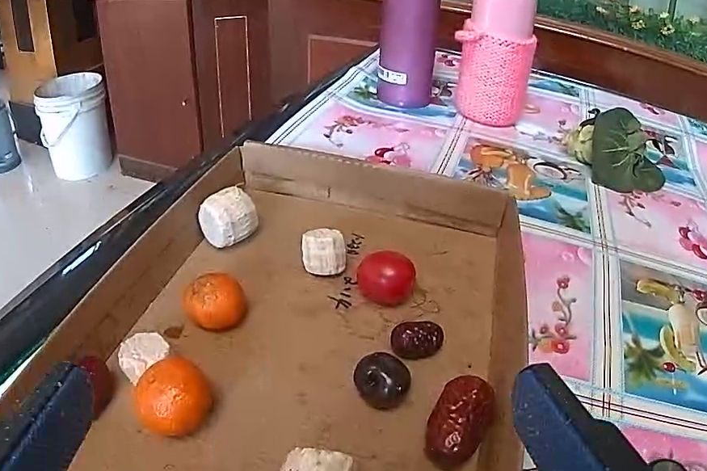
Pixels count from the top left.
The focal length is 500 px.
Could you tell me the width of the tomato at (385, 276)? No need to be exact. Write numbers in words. Three centimetres
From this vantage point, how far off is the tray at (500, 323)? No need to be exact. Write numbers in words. Twenty-six centimetres
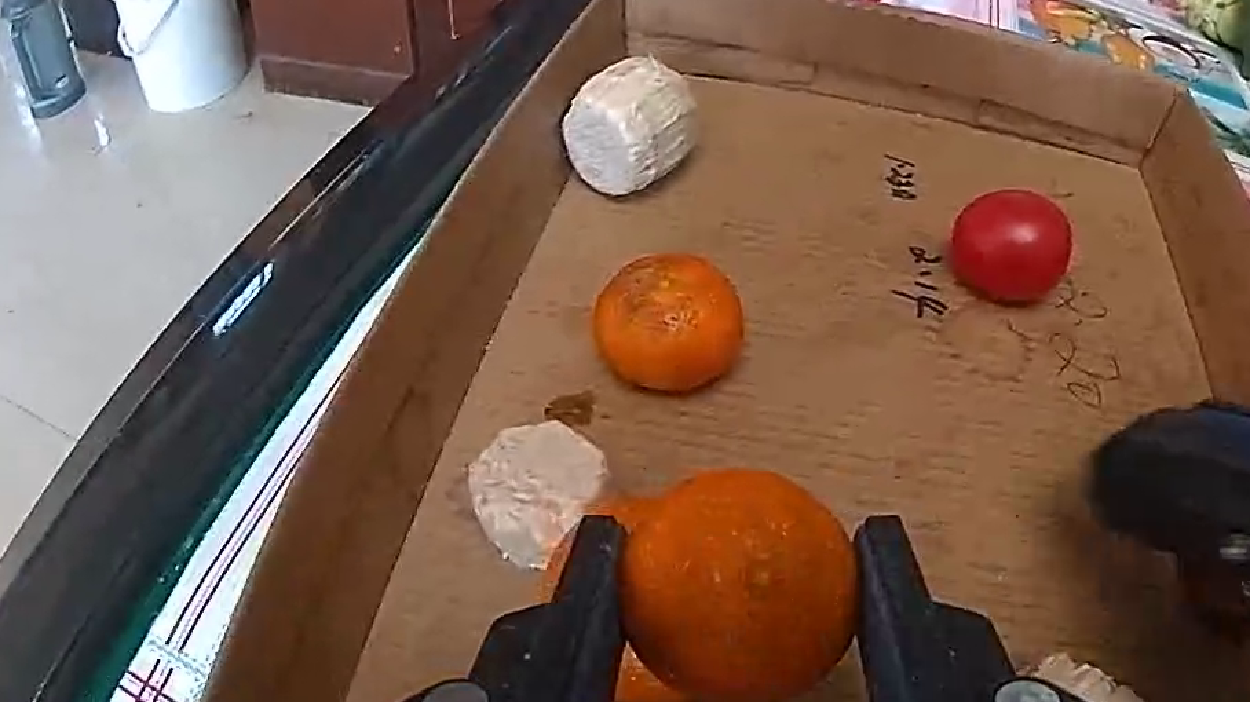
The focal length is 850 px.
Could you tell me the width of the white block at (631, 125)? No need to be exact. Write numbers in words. Four centimetres
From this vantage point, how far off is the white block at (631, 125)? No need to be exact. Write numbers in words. Twenty-two centimetres
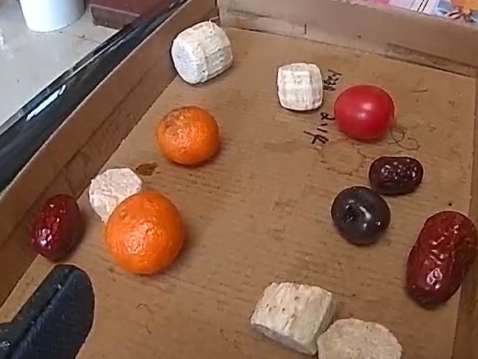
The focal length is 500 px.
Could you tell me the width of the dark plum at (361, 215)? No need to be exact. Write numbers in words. Three centimetres
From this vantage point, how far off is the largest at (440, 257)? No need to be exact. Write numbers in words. Twenty centimetres
